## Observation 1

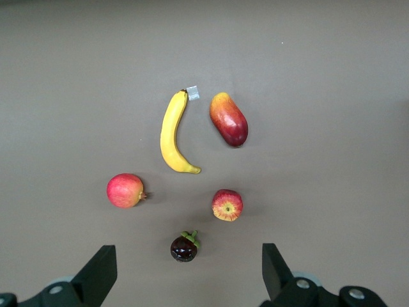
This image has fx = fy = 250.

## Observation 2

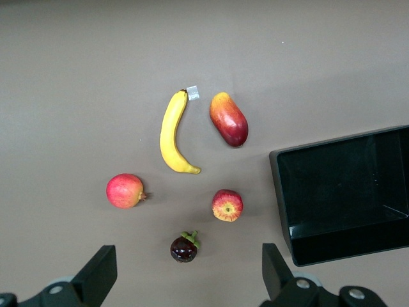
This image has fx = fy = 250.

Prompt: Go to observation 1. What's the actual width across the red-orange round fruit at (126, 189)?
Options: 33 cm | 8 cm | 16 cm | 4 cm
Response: 8 cm

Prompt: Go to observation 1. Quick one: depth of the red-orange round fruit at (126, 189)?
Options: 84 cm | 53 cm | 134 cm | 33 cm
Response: 53 cm

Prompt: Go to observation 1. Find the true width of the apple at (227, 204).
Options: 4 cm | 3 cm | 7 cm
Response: 7 cm

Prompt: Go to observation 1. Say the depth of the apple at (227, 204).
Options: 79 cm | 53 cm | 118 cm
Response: 53 cm

